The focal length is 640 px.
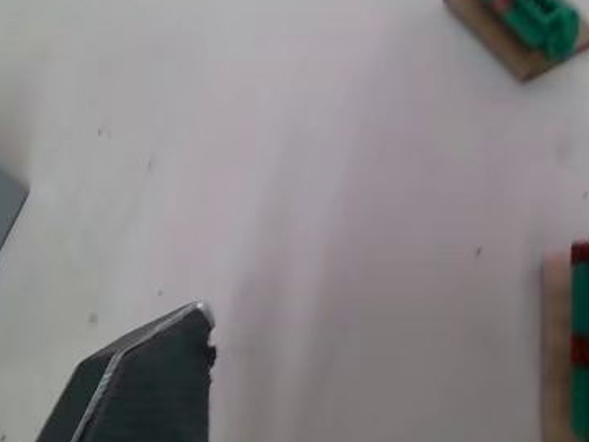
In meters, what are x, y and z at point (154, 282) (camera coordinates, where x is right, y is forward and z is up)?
(-0.037, 0.175, -0.016)

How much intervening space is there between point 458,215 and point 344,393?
0.053 metres

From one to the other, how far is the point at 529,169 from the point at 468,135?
0.019 meters

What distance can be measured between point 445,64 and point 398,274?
67mm

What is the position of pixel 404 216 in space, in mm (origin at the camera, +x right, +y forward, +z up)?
(28, 162, 1)

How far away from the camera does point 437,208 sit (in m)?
0.161

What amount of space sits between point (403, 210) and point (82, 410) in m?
0.105

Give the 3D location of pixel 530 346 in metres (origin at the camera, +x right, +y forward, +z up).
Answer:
(0.053, 0.138, -0.028)

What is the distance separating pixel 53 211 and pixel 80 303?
1.31 inches

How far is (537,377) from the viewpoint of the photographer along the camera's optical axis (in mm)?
134

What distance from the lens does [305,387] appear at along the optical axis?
0.145m

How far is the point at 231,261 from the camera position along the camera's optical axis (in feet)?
0.546

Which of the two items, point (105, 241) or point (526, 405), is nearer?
point (526, 405)

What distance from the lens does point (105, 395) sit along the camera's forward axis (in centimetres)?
7.7

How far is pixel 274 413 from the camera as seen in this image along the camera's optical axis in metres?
0.143

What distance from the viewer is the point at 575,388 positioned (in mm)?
127

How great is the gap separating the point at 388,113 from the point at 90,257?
0.093 m

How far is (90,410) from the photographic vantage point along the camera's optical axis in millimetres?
75

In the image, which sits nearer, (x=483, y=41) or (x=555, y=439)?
(x=555, y=439)

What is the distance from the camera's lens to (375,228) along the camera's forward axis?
0.531ft
